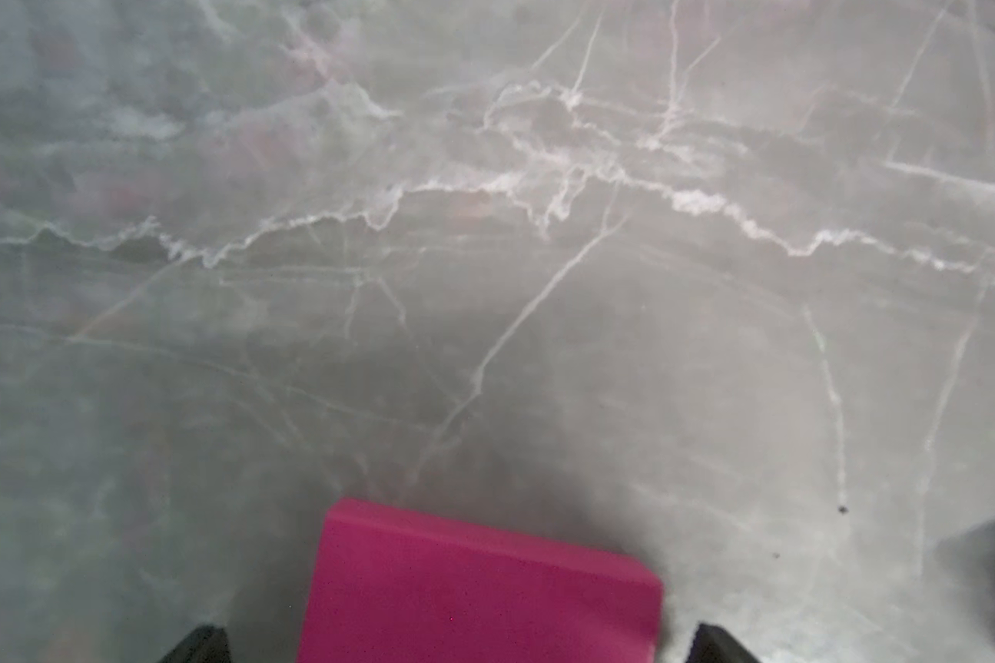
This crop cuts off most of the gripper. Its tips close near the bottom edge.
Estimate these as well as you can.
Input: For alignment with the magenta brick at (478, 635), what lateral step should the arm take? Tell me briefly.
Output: About 0.1 cm right, I think.
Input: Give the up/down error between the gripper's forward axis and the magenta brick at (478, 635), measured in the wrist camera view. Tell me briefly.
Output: The magenta brick at (478, 635) is 0.7 cm up.
